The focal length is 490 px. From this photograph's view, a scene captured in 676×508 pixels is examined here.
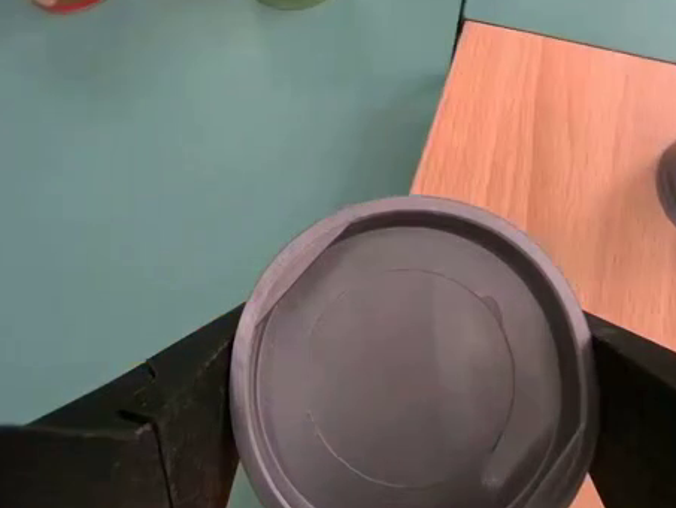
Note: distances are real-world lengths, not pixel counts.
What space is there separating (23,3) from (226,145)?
0.198 m

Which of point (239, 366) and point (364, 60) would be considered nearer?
point (239, 366)

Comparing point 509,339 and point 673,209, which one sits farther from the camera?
point 673,209

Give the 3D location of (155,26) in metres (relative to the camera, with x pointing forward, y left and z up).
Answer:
(0.330, 0.122, 0.153)

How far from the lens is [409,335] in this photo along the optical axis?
0.087 meters

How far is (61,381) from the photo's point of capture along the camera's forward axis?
24.4 cm

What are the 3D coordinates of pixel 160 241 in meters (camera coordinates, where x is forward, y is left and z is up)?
(0.268, 0.095, 0.007)

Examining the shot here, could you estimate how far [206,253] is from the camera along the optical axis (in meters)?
0.263

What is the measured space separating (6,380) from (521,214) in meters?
0.258

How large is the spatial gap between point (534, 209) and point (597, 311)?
5.1cm

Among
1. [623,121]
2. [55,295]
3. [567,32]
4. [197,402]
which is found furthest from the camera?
[567,32]

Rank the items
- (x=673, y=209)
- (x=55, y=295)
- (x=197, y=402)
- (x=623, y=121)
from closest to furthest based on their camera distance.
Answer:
(x=197, y=402), (x=673, y=209), (x=623, y=121), (x=55, y=295)

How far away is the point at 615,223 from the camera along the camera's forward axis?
20.3 centimetres

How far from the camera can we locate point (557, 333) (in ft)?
0.275

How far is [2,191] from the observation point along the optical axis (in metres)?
0.289

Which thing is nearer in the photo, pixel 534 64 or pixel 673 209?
pixel 673 209

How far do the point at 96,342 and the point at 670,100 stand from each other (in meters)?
0.309

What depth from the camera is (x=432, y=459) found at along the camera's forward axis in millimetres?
84

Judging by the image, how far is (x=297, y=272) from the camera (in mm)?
87

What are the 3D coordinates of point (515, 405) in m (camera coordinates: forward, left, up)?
(0.083, -0.031, -0.027)

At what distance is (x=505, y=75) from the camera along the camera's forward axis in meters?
0.241

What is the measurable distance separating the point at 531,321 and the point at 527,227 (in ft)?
0.437

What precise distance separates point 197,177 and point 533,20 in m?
0.235
